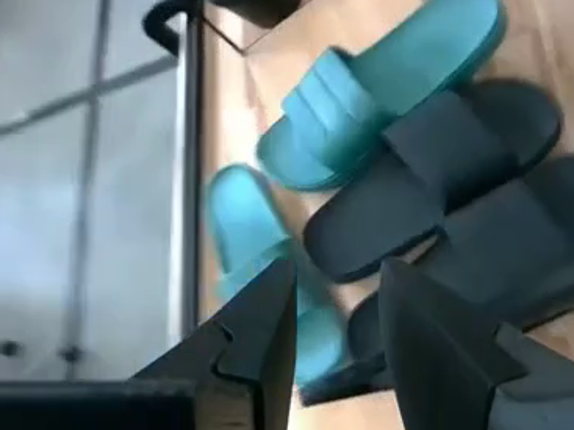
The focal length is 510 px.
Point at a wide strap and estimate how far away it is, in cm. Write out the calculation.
Position in the image: (337, 118)
Edge pixels: (298, 140), (364, 89)
Size in pixels = sqrt((364 - 298)^2 + (140 - 89)^2) = 83 px
Real size ≈ 7.5 cm
Distance from the camera = focal length * real size / size in pixels = 510 * 7.5 / 83 = 46.1 cm
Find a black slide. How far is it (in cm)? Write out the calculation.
Position in the image: (469, 141)
Edge pixels: (307, 248), (542, 90)
Size in pixels = sqrt((542 - 307)^2 + (248 - 90)^2) = 283 px
Real size ≈ 23.3 cm
Distance from the camera = focal length * real size / size in pixels = 510 * 23.3 / 283 = 42.0 cm
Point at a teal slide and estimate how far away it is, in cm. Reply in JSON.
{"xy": [362, 89], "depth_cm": 44.3}
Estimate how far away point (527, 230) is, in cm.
34.4
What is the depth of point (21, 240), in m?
2.39
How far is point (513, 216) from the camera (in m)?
0.35
